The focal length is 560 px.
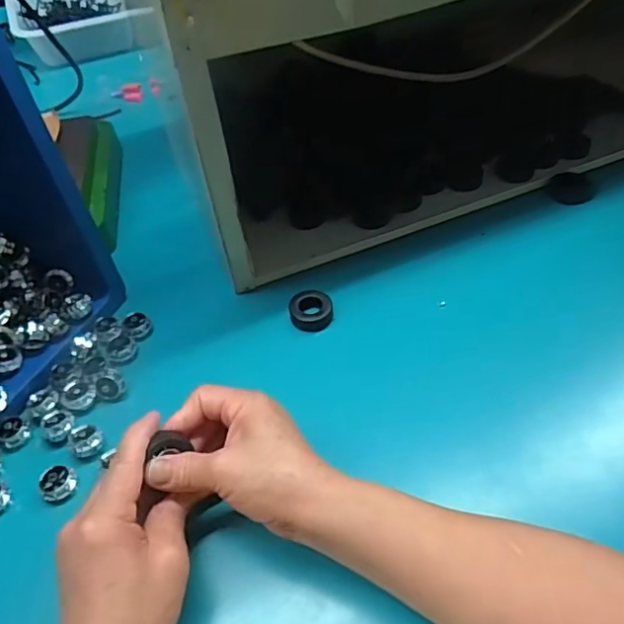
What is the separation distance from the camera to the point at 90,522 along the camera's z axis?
0.976 feet

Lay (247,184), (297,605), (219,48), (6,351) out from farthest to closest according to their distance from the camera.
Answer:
(247,184), (6,351), (219,48), (297,605)

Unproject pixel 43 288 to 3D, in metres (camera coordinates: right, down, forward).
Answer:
(-0.242, -0.021, 0.507)

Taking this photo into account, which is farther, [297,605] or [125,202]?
[125,202]

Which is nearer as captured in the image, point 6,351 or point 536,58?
point 6,351

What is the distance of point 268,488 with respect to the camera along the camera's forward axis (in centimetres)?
31.6

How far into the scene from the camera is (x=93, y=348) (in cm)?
48.4

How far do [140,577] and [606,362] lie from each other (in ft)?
2.593

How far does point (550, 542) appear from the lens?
28.2 centimetres

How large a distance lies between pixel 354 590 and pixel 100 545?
0.155 meters

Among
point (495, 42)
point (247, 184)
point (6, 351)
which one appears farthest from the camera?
point (495, 42)

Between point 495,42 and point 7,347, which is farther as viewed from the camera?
point 495,42

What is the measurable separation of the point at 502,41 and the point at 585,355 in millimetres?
485

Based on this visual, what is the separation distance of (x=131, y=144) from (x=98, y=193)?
0.171 m

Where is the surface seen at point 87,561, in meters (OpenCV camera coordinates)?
(-0.117, 0.130, 0.292)

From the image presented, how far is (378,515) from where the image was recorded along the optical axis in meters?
0.298

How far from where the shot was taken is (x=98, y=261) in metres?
0.499

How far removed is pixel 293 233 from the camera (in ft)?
1.974

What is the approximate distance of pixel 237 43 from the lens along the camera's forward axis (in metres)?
0.385

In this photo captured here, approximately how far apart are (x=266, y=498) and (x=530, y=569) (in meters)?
0.141

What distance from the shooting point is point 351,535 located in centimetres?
30.0

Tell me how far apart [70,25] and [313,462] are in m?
0.835

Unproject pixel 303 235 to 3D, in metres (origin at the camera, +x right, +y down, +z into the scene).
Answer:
(-0.009, -0.082, 0.600)
